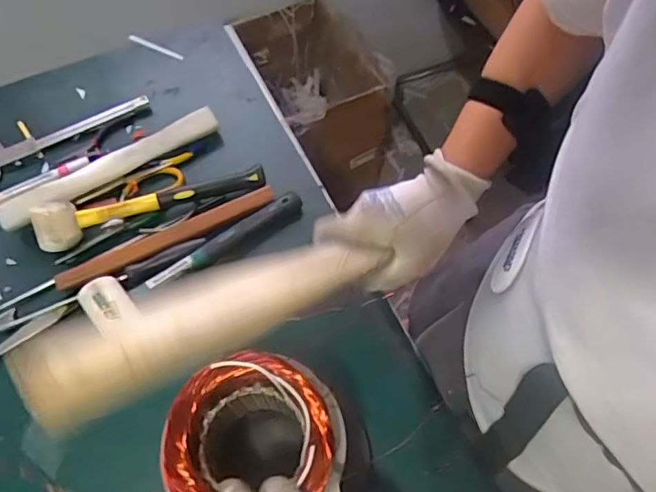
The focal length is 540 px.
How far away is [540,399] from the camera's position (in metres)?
0.361

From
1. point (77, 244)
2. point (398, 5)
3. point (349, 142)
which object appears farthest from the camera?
point (398, 5)

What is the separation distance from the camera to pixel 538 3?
1.409ft

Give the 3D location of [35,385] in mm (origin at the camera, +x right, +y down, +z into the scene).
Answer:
(-158, 75, 291)

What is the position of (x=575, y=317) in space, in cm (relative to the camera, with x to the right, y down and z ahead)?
(13.4, 3.9, 29.1)

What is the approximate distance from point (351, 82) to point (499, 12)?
432 millimetres

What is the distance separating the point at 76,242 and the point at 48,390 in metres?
0.411

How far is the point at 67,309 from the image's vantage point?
0.635 meters

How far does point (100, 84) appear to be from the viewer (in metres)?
0.799

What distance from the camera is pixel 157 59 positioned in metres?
0.825

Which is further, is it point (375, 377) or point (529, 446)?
point (375, 377)

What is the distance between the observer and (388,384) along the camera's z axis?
0.600 meters

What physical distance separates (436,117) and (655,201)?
1.840 m

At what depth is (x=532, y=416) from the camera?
37.4 centimetres

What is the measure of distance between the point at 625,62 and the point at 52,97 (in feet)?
2.556

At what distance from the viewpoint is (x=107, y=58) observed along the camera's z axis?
2.660 feet

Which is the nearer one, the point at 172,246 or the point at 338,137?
the point at 172,246

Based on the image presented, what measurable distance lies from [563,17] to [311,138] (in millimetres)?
885

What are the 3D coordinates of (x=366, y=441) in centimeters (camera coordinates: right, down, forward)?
(4.1, 20.7, 56.9)

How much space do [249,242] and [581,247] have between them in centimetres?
46.1

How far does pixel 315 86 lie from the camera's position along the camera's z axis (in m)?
1.676

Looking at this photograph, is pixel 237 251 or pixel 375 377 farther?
pixel 237 251

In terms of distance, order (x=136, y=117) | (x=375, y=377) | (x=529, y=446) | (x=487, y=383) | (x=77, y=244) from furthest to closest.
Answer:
(x=136, y=117) > (x=77, y=244) > (x=375, y=377) > (x=487, y=383) > (x=529, y=446)
